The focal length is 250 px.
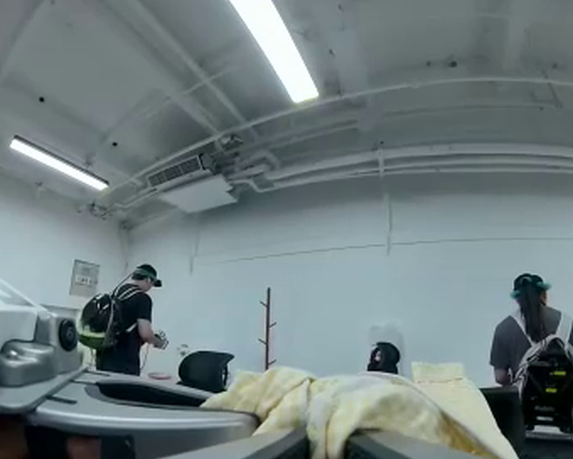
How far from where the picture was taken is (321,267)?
252.9 centimetres

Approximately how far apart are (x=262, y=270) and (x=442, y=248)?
1.883 m

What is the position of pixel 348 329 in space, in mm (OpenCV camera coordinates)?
(559, 917, 2167)

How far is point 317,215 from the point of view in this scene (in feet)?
9.126

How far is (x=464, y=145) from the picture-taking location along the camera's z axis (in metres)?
1.789

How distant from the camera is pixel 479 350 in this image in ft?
5.218

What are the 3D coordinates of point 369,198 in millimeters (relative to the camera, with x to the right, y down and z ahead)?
(850, -345, 2590)

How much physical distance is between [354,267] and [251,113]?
6.494 ft

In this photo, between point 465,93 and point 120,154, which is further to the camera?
point 120,154

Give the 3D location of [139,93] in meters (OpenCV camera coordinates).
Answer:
(-1.532, -1.448, 2.513)

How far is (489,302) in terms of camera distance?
66.92 inches

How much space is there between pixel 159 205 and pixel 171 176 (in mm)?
1319

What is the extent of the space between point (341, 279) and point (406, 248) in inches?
27.52

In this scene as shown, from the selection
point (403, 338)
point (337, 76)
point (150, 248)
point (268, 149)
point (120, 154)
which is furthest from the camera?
point (150, 248)

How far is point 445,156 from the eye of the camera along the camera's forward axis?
1941 millimetres

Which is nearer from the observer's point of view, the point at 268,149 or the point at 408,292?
the point at 408,292

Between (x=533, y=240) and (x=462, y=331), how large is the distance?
1113 mm

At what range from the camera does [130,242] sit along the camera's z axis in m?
4.309

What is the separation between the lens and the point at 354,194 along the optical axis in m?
2.679

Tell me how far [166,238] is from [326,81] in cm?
301.3

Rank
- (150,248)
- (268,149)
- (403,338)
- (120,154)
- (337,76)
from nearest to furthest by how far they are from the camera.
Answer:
(403,338) < (337,76) < (268,149) < (120,154) < (150,248)

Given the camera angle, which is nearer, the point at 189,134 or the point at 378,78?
the point at 378,78

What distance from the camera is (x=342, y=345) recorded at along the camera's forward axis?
6.992 ft
